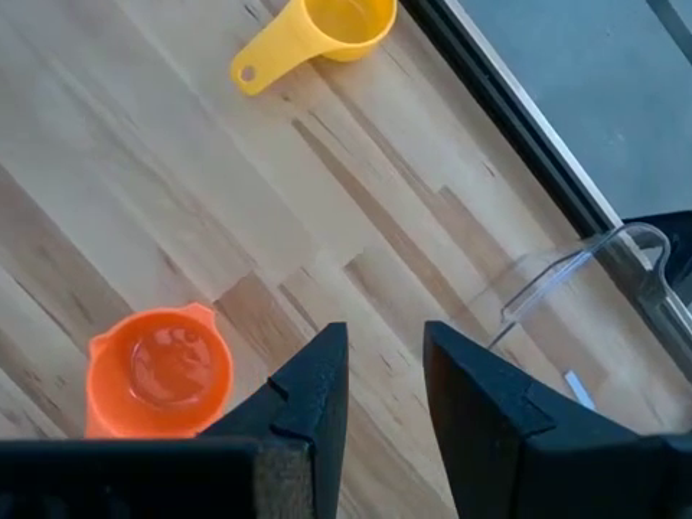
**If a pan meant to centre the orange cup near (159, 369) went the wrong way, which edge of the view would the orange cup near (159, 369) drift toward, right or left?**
Left

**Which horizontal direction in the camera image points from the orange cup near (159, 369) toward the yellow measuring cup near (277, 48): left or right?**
Right

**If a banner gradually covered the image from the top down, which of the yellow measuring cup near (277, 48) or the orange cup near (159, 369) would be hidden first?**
The yellow measuring cup

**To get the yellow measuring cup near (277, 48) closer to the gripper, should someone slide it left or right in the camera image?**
Right

